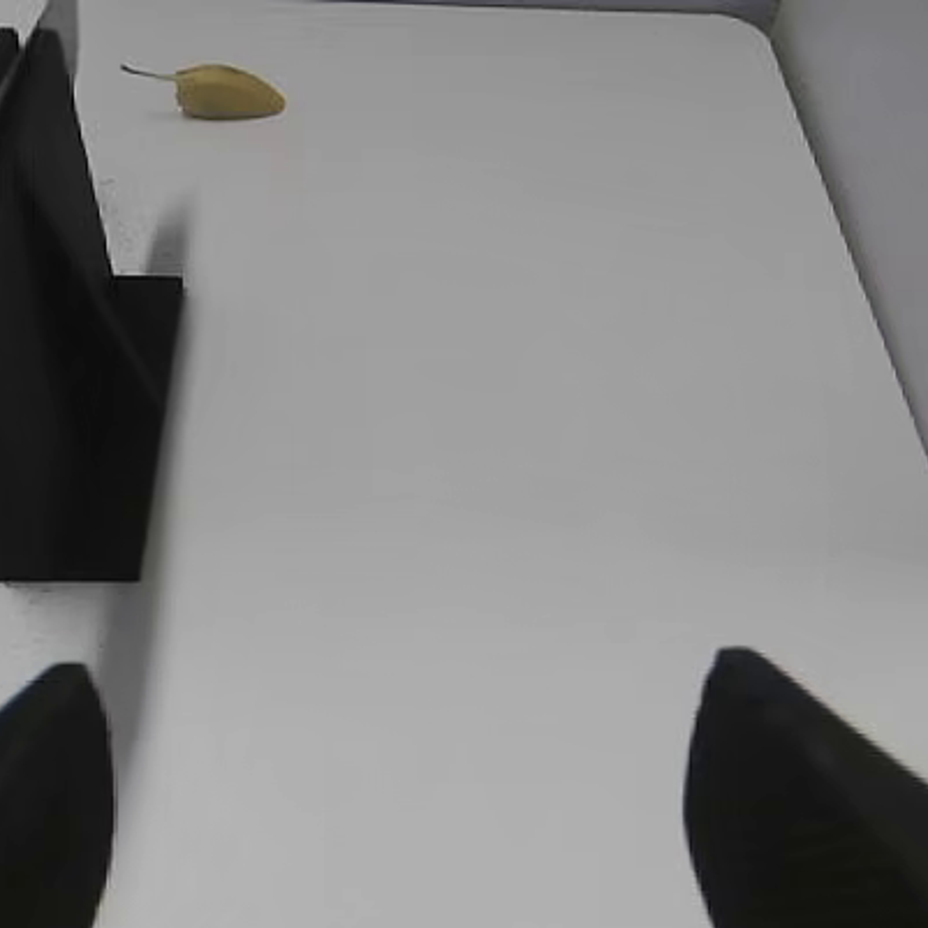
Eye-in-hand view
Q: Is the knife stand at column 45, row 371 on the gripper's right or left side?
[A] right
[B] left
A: [B]
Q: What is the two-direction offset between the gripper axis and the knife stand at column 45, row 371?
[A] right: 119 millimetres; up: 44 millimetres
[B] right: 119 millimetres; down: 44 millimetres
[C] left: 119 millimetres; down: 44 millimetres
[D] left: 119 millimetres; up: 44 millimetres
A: [C]
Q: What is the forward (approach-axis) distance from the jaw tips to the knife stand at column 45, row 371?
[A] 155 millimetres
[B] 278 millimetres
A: [B]
